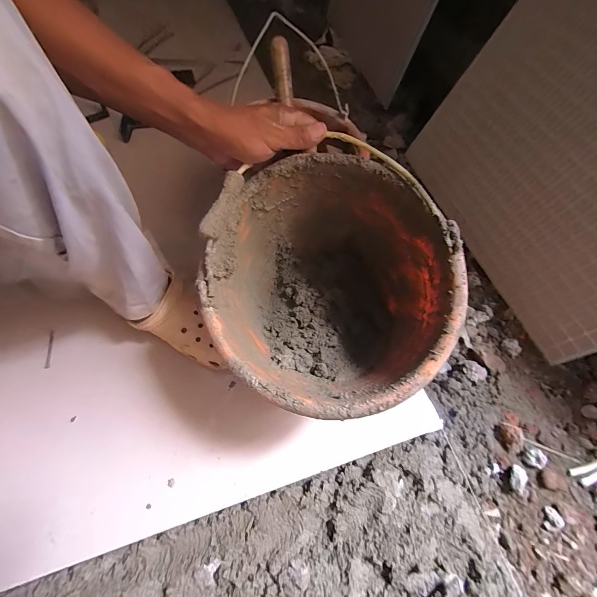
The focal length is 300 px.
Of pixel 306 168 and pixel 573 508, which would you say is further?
pixel 573 508

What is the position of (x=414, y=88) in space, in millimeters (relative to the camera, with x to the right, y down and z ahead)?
(383, -692, 977)

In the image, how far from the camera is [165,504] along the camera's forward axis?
1.231ft

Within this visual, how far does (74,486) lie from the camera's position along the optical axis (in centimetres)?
38.4

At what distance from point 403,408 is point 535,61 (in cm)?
62.5

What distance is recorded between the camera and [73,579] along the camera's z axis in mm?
342

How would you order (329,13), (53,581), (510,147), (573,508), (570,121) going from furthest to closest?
(329,13) > (510,147) > (570,121) > (573,508) > (53,581)

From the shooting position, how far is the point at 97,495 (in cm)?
37.8

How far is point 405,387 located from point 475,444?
28.7 centimetres

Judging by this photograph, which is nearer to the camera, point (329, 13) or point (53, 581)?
point (53, 581)

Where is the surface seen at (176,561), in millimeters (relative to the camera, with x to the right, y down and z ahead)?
(-146, 316, 357)

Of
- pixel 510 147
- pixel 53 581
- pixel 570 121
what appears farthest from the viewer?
pixel 510 147

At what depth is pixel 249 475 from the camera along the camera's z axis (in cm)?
39.6

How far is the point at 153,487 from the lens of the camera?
0.385 m

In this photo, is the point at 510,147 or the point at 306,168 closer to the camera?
the point at 306,168

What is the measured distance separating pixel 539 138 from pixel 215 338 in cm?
65.2

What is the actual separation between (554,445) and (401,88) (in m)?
1.069

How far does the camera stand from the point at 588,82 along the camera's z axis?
444 millimetres

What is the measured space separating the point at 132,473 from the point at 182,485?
7.0cm

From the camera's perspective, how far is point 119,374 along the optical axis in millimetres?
464

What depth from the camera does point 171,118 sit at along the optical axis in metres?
0.308

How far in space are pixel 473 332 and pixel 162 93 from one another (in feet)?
1.916

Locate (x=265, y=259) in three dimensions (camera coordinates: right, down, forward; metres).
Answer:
(-0.048, -0.057, 0.435)
